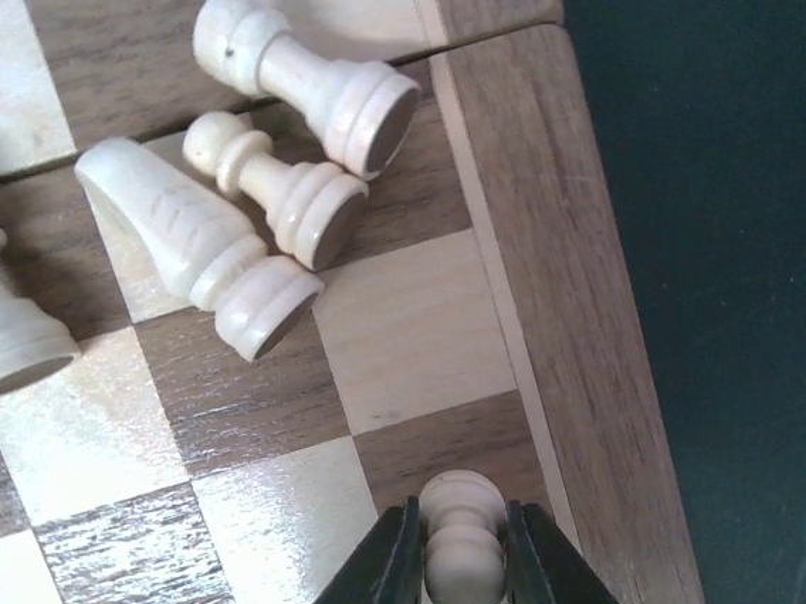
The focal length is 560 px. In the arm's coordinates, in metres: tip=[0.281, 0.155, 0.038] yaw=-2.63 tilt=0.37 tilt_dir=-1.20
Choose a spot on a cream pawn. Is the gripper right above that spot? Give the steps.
Cream pawn: pixel (466, 556)
Spot straight below the gripper: (464, 535)
Offset right in the image ≈ -0.001 m
Offset up in the image ≈ 0.003 m
Image right, in the arm's axes = (cos(yaw), sin(yaw)) = (cos(-2.63), sin(-2.63)) = (-0.872, -0.490)
Image up, in the arm's axes = (-sin(yaw), cos(yaw)) = (0.490, -0.872)
Move = offset right · image right + offset up · image up = -0.001 · (-0.872, -0.490) + 0.003 · (0.490, -0.872) = (0.002, -0.002) m
Goal = tip + move = (0.281, 0.155) + (0.002, -0.002) = (0.283, 0.153) m
Distance to move = √(0.002² + (-0.002)²) = 0.003 m
Lined up (within 0.02 m)? 0.003 < 0.02, so yes
